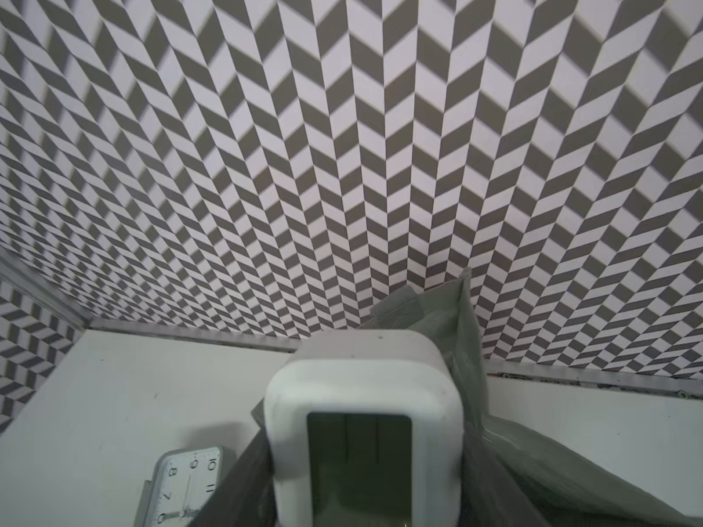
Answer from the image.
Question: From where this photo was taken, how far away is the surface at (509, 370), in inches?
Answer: 19.6 in

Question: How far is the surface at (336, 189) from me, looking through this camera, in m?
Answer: 0.315 m

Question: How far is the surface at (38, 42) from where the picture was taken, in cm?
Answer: 25.2 cm

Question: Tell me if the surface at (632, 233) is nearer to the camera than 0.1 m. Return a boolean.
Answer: False

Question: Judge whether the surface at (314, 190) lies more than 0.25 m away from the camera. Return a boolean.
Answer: True

